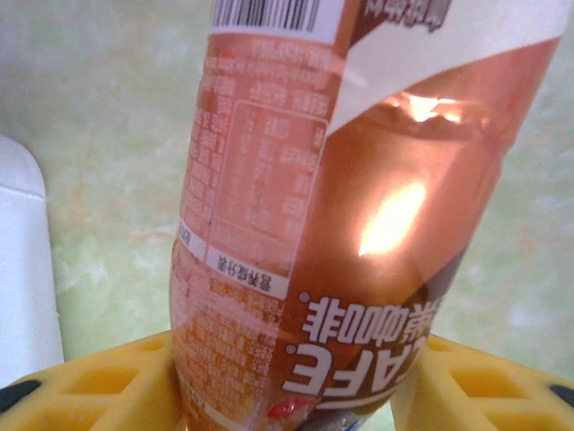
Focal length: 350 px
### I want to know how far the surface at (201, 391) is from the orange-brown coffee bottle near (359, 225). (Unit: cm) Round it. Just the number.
4

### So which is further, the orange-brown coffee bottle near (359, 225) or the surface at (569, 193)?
surface at (569, 193)

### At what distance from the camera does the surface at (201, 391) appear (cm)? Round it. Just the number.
7

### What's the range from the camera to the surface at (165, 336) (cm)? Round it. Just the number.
8

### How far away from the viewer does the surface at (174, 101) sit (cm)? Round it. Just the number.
25

